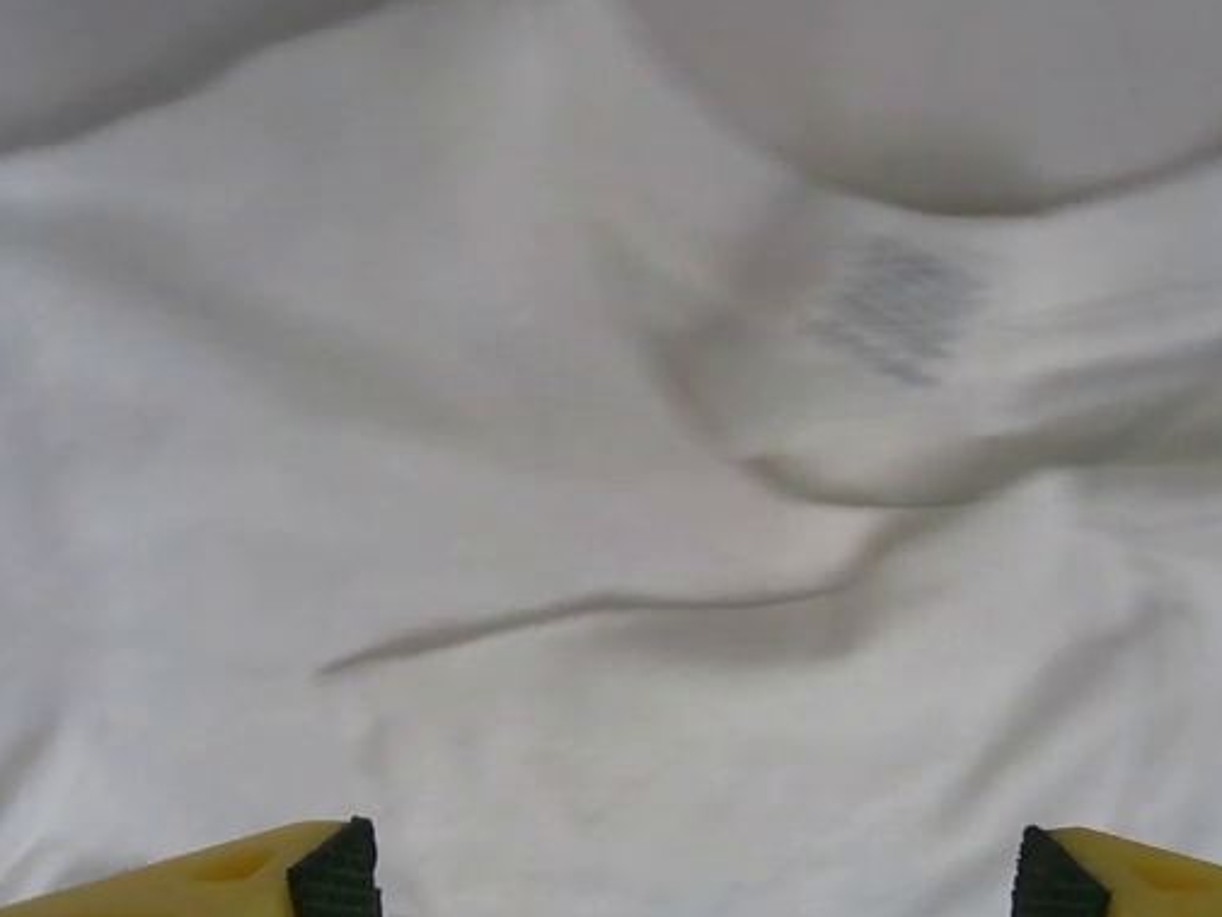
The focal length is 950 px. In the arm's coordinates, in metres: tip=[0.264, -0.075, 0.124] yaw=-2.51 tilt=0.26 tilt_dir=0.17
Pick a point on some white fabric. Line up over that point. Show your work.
White fabric: pixel (439, 448)
Going straight down, the gripper lands at: (823, 511)
Gap right in the picture ≈ -0.088 m
Gap up in the picture ≈ 0.007 m
Picture right, in the arm's axes = (cos(yaw), sin(yaw)) = (cos(-2.51), sin(-2.51)) = (-0.807, -0.590)
Picture up, in the arm's axes = (-sin(yaw), cos(yaw)) = (0.590, -0.807)
Move = gap right × picture right + gap up × picture up = -0.088 × (-0.807, -0.590) + 0.007 × (0.590, -0.807) = (0.075, 0.046) m
Goal = tip + move = (0.264, -0.075) + (0.075, 0.046) = (0.339, -0.029) m
Length of the move = √(0.075² + 0.046²) = 0.088 m
Lined up to begin with (within 0.02 m)? 0.088 ≥ 0.02, so no
